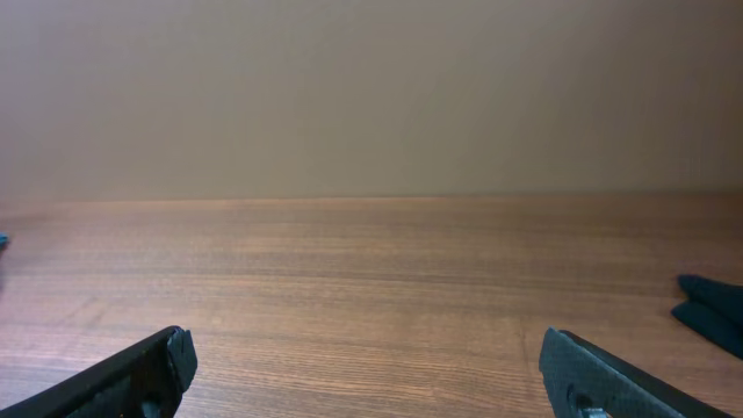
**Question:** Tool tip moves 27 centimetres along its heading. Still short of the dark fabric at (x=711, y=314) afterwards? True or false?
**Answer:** false

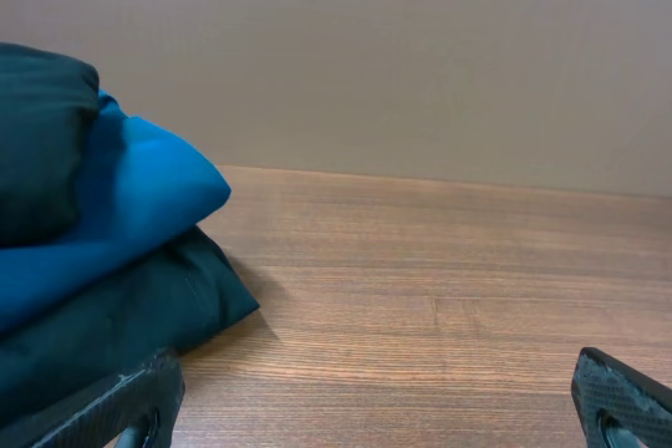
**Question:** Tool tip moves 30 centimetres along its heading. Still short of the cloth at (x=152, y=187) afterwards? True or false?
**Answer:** false

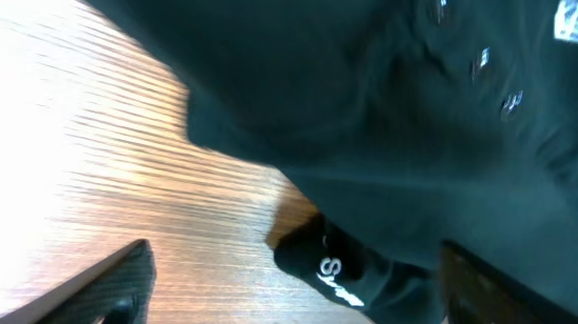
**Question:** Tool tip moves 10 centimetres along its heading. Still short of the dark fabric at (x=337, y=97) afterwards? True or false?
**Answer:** false

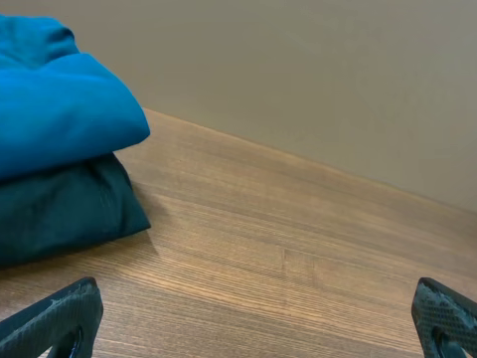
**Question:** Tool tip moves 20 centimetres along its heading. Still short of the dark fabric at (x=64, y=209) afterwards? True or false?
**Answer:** false

